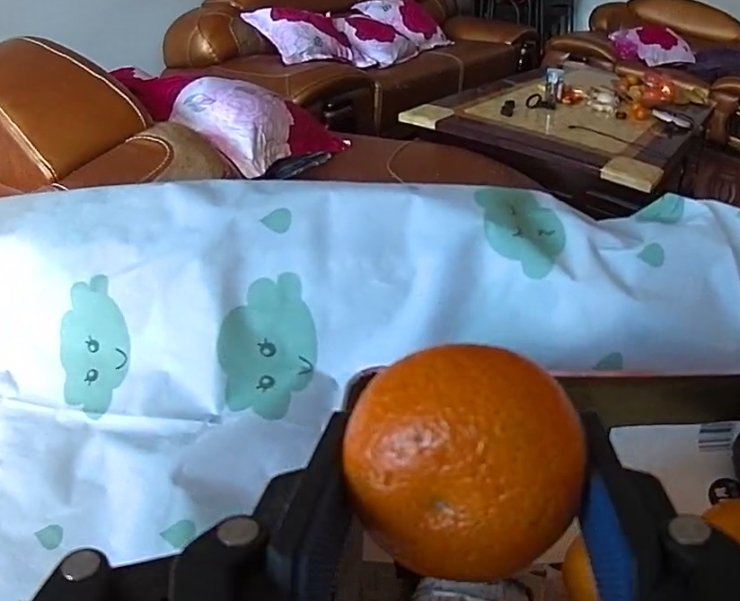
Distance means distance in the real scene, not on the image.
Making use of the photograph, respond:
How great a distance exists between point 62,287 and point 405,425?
22.0cm

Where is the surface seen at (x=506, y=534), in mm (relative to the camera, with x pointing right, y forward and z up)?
(22, 85, -40)

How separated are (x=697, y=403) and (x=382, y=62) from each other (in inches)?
96.30

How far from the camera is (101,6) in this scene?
1953 millimetres

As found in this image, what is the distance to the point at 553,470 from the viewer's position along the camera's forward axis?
0.287ft

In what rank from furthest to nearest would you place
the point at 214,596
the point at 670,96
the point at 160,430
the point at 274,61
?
the point at 274,61 → the point at 670,96 → the point at 160,430 → the point at 214,596

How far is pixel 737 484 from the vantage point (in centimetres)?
17.7

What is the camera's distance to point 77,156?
929 millimetres

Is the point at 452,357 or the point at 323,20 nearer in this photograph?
the point at 452,357

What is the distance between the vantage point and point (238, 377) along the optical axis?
0.23 m

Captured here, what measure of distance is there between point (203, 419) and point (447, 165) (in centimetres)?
125.2

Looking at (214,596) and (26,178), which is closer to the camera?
(214,596)

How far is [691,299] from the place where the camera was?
0.702 ft

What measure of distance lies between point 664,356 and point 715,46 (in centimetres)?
371.8

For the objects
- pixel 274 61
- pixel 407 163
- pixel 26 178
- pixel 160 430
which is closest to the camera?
pixel 160 430

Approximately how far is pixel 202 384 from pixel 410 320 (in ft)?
0.31

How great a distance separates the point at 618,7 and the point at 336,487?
4088 mm

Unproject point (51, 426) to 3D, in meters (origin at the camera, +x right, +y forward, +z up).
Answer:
(-0.152, 0.224, -0.058)

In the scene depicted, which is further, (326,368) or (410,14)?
(410,14)

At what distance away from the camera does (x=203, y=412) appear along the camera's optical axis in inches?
8.94

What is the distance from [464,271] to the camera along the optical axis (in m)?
0.23

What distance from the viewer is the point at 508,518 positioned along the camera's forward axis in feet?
0.28

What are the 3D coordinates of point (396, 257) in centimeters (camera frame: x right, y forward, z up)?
(1.1, 23.5, 1.8)
